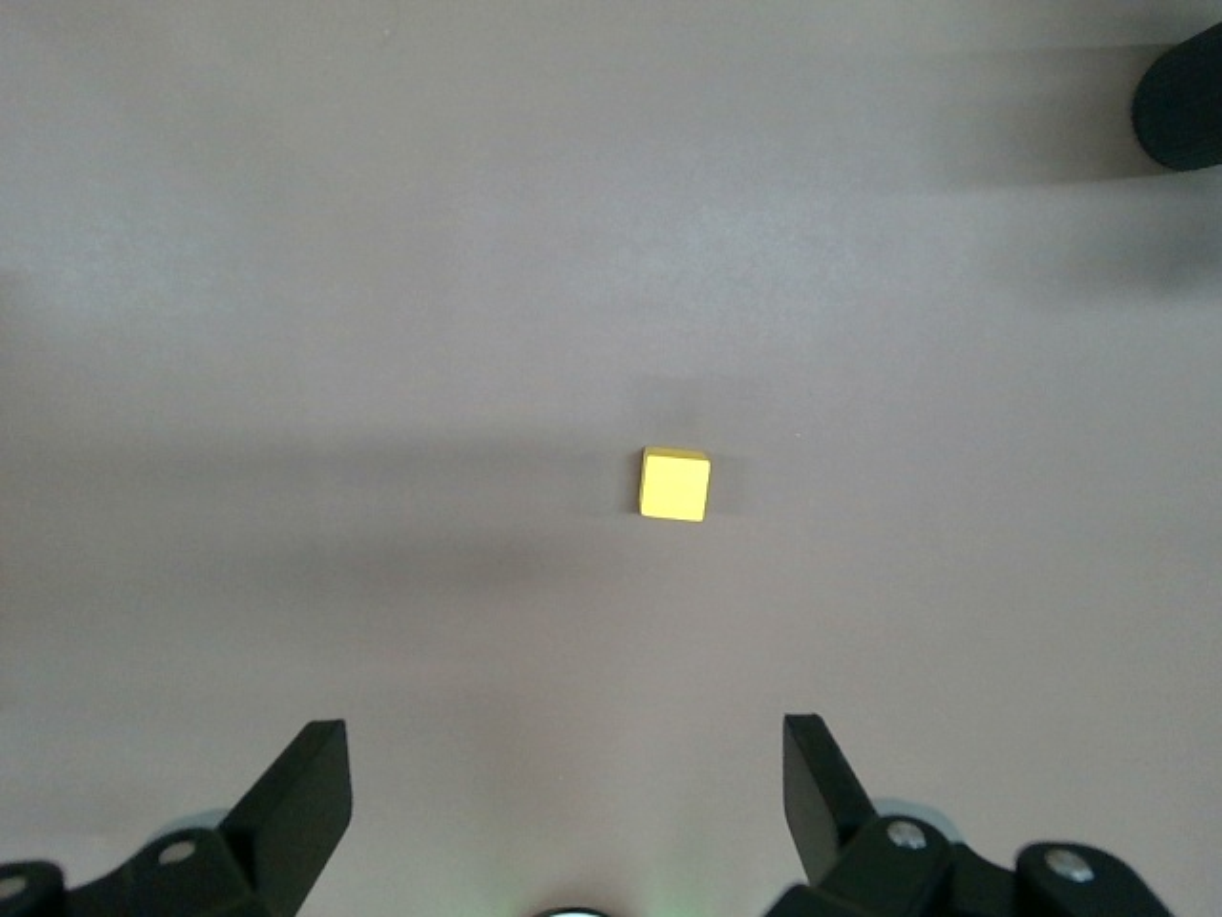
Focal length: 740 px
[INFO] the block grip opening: 5.7 centimetres.
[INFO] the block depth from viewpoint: 58.2 centimetres.
